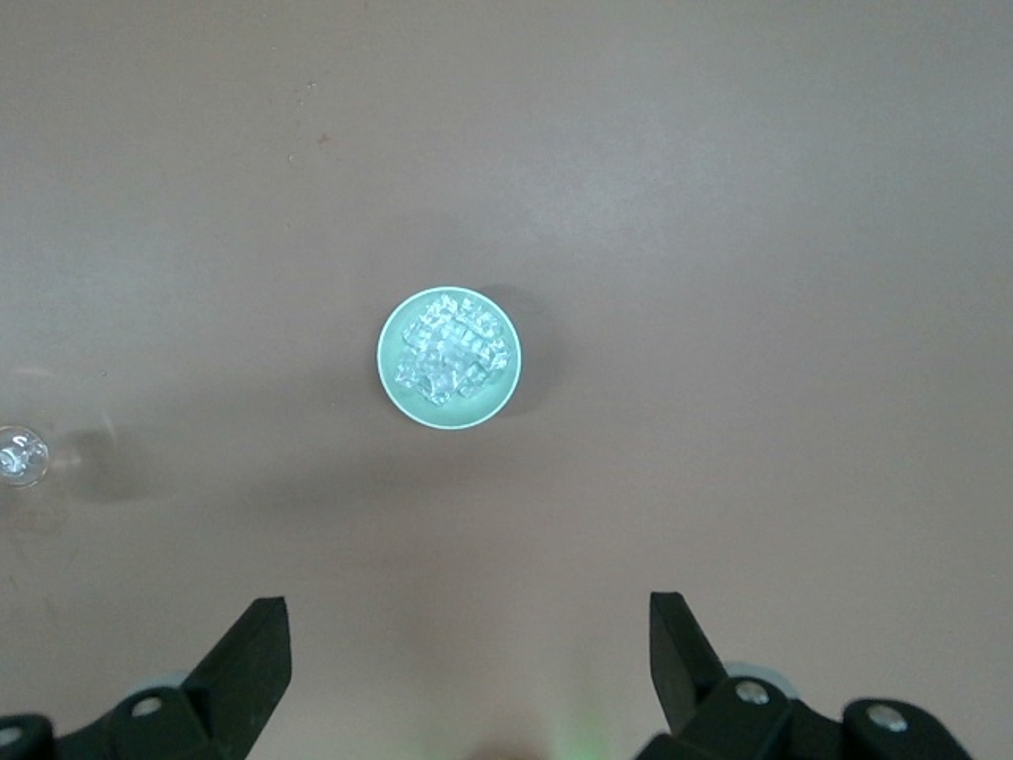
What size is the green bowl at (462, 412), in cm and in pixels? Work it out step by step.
True size: about 13.4 cm
Edge pixels: (377, 357), (519, 357)
Size in pixels = 519 - 377 = 142 px
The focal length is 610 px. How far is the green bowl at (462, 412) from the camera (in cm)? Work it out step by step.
Depth = focal length * true size / size in pixels = 610 * 13.4 / 142 = 57.6 cm
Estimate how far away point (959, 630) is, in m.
0.672
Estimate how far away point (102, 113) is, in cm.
58.7
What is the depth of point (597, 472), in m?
0.644
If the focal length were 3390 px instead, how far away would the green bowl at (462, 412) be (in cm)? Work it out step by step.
Depth = focal length * true size / size in pixels = 3390 * 13.4 / 142 = 319.9 cm
